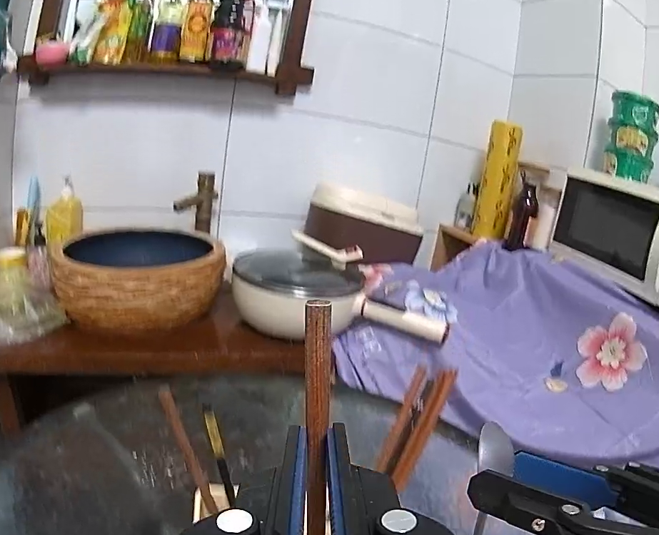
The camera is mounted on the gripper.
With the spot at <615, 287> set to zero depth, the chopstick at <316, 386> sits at -737 mm.
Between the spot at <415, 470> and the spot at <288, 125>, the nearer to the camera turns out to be the spot at <415, 470>.
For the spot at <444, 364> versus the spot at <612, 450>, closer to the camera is the spot at <612, 450>.
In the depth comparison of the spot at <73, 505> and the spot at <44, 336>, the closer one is the spot at <73, 505>.
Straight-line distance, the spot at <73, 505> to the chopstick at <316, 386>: 459 mm.
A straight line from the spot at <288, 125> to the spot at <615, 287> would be 922 mm long.
